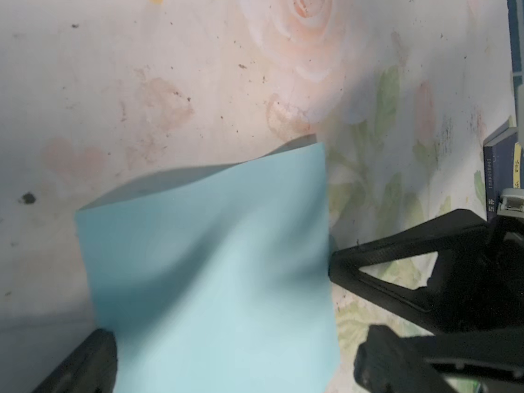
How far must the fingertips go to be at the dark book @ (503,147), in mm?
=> Around 428 millimetres to the dark book @ (503,147).
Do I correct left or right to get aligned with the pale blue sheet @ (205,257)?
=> Left, judging by the image.
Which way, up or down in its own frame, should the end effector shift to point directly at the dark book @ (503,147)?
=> You'd move down.
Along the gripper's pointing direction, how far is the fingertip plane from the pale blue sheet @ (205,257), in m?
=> 0.027 metres ahead.
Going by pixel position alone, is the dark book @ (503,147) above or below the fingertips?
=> The dark book @ (503,147) appears above the fingertips in the image.
